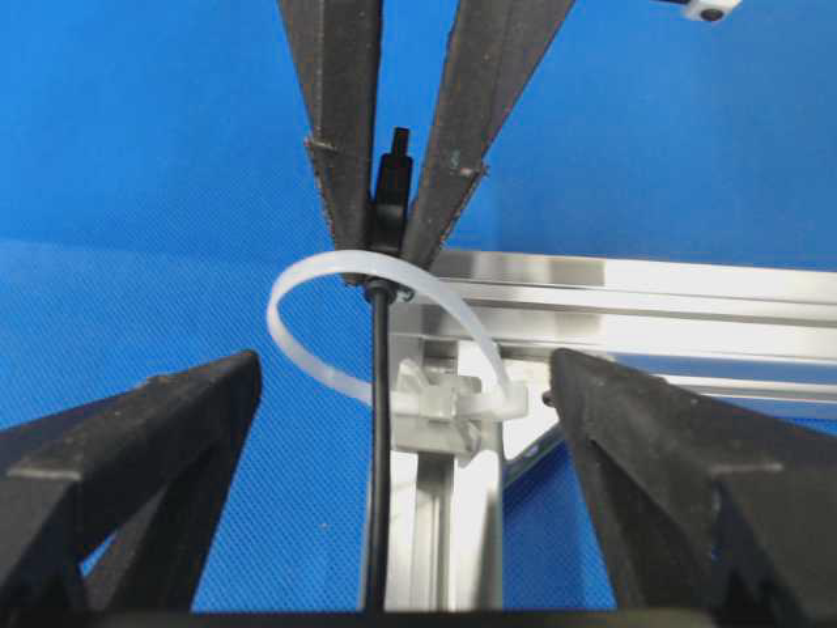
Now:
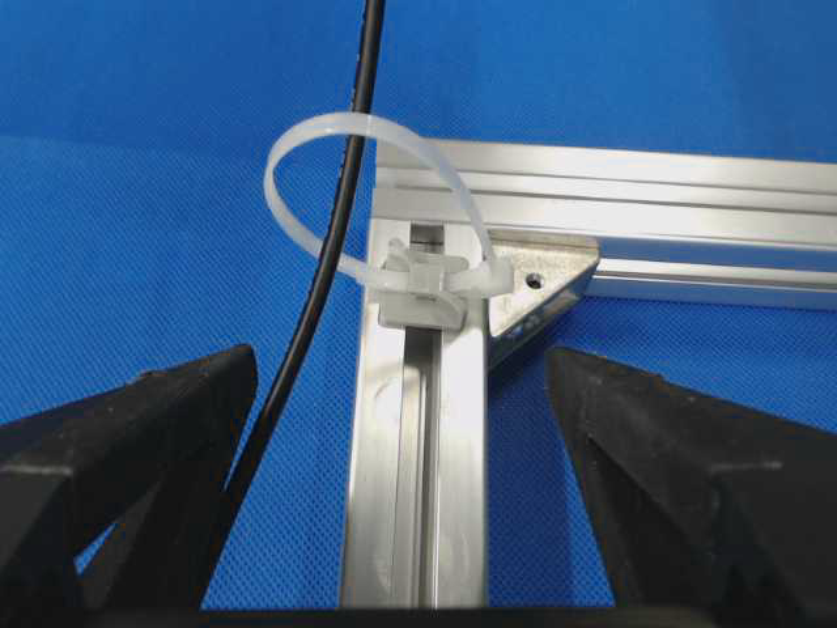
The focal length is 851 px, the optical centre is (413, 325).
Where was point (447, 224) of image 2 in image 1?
[460, 342]
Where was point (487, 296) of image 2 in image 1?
[500, 419]
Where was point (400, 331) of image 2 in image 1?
[412, 456]
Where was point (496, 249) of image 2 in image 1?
[509, 370]
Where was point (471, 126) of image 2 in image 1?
[482, 227]
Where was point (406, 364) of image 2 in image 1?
[418, 489]
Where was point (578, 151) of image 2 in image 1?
[592, 262]
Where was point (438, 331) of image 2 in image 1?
[451, 457]
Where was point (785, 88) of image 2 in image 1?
[798, 186]
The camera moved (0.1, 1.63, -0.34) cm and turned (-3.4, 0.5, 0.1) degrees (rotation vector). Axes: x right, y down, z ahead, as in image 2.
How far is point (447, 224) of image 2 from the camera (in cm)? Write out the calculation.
Same point in image 1: (460, 342)
Lens distortion: small
With the camera's turn undone = (460, 342) rotated by (3.4, -0.5, -0.1) degrees = (453, 291)
Disparity in y = 291 - 224 = 67 px
Pixels from centre = 291 - 325 = -34 px
Depth = (focal length × move down - pixels from centre × move ahead) / disparity = (851 × 1.63 - (-34) × (-0.34)) / 67 = (1387.13 - 11.56) / 67 = 1375.57 / 67 = 20.5 cm
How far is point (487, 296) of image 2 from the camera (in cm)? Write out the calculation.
Same point in image 1: (500, 419)
Lens distortion: small
With the camera's turn undone = (500, 419) rotated by (3.4, -0.5, -0.1) degrees = (492, 368)
Disparity in y = 368 - 296 = 72 px
Pixels from centre = 368 - 325 = 43 px
Depth = (focal length × move down - pixels from centre × move ahead) / disparity = (851 × 1.63 - 43 × (-0.34)) / 72 = (1387.13 - (-14.62)) / 72 = 1401.75 / 72 = 19.5 cm
